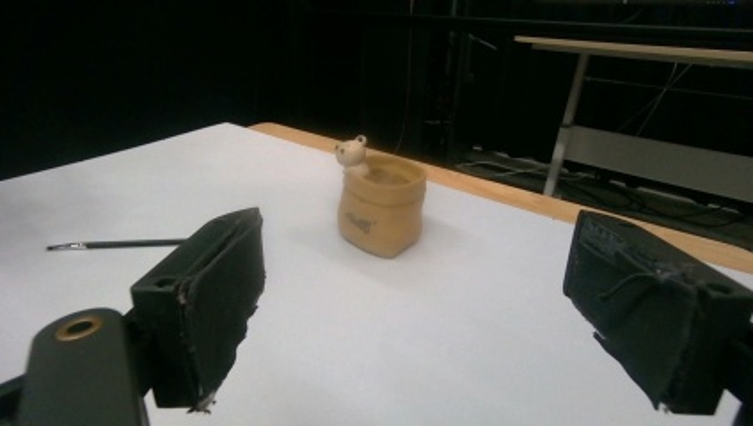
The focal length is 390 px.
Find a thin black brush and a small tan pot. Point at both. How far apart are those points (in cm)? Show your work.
Thin black brush: pixel (114, 244), depth: about 37.6 cm
Small tan pot: pixel (380, 212), depth: about 34.2 cm
Offset across the image: about 26.3 cm
Depth offset = 37.6 - 34.2 = 3.4 cm
Total distance = sqrt(offset across the image^2 + depth offset^2) = sqrt(26.3^2 + 3.4^2) = 26.5 cm
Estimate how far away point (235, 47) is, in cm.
135.3
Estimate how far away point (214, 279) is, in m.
0.07
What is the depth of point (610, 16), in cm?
153.3
